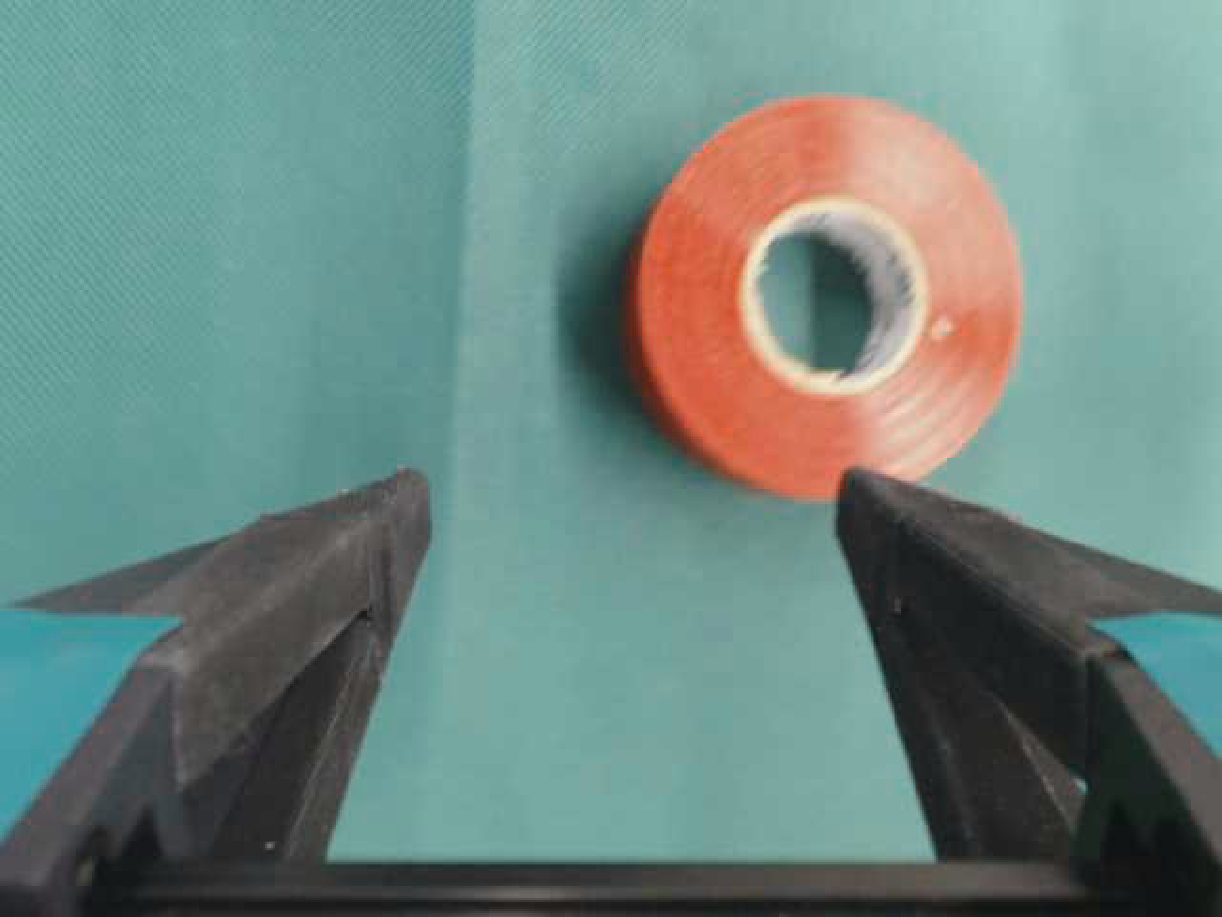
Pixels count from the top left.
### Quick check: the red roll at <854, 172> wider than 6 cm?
yes

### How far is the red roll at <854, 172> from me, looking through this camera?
roughly 22.6 cm

